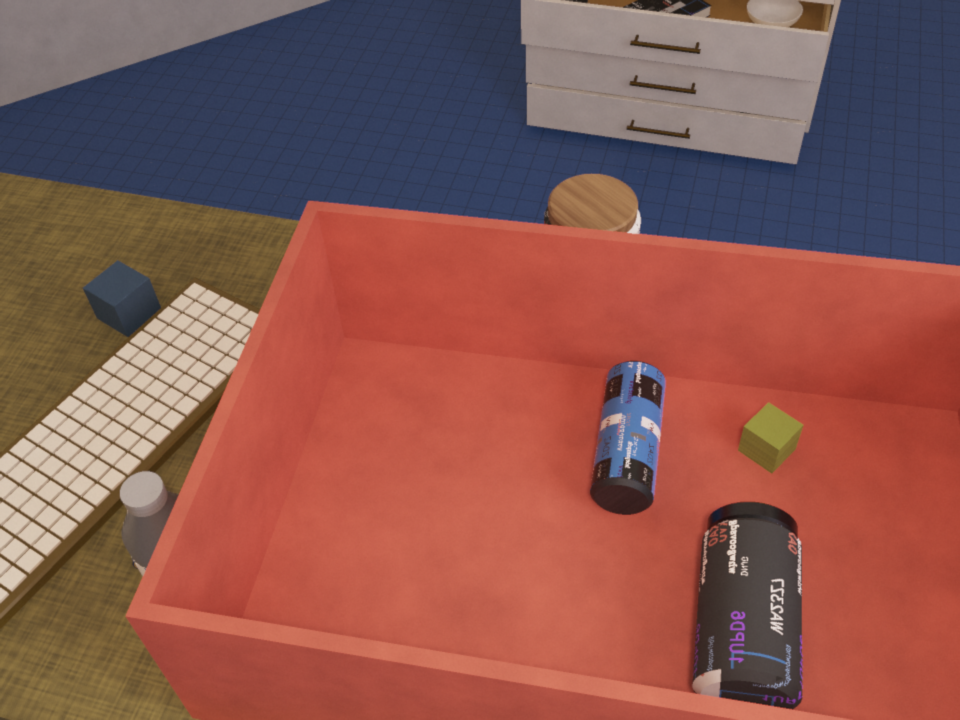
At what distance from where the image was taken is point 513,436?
0.953 meters

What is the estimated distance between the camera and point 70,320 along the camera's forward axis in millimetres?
1073

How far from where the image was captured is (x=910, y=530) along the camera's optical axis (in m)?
0.874

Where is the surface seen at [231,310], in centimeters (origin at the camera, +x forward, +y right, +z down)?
(104.9, -24.8, -4.9)

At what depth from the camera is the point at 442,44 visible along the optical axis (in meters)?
3.023

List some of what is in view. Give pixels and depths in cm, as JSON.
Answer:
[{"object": "keyboard", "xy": [113, 433], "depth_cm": 95.6}, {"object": "block", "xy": [770, 437], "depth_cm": 89.7}]

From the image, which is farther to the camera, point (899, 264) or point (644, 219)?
point (644, 219)

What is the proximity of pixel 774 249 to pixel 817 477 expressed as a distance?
20.6 cm

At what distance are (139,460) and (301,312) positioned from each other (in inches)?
7.93

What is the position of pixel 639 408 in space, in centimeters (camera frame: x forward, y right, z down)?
(90.2, 13.7, 4.2)

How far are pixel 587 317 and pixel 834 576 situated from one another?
302 millimetres

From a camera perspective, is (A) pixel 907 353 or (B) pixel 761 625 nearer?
(B) pixel 761 625

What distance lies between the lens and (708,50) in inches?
93.78

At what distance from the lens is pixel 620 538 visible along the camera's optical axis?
881 mm

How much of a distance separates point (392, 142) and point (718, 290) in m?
1.969

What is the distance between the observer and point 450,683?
25.66 inches

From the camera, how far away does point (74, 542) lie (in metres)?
0.889

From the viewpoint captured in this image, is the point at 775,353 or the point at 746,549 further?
the point at 775,353
